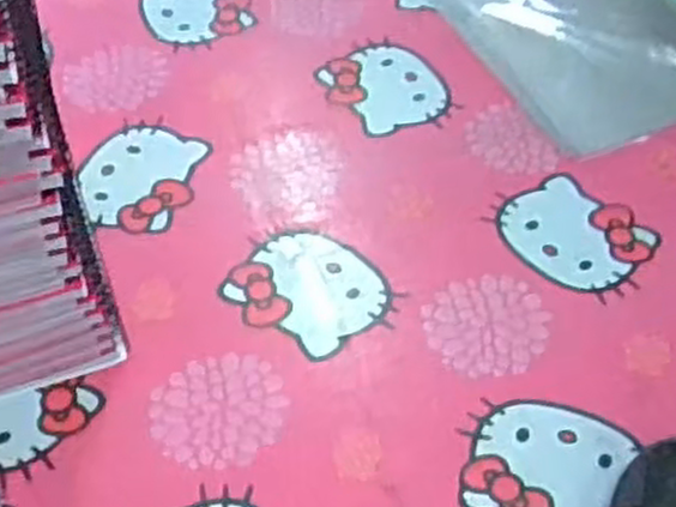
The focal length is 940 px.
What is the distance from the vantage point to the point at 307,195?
552mm

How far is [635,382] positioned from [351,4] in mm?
332

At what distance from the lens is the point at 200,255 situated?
0.53 m

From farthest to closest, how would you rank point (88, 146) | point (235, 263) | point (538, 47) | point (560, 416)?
point (538, 47), point (88, 146), point (235, 263), point (560, 416)

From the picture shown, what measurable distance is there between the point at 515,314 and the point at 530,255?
0.04 meters

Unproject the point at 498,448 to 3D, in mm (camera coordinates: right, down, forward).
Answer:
(78, 95, 457)

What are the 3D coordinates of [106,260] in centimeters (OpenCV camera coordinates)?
(-12.9, 0.4, 52.5)

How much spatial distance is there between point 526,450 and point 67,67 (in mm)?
381

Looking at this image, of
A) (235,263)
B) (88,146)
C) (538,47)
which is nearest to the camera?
(235,263)

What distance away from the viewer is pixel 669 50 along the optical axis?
0.63 meters

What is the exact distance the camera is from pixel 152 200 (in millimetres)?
550

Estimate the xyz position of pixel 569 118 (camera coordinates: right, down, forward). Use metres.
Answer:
(0.148, -0.086, 0.597)

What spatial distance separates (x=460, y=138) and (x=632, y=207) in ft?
0.36

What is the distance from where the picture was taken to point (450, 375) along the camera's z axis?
483 mm

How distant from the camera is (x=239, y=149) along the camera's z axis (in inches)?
22.67

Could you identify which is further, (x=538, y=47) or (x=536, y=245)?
(x=538, y=47)

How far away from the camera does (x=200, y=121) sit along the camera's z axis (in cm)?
58.9

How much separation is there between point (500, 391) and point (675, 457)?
0.292 feet

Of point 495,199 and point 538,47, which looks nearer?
point 495,199

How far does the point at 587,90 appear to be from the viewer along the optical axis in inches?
23.95

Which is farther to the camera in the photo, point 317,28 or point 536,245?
point 317,28

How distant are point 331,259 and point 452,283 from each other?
0.07m

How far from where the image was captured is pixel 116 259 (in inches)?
20.68
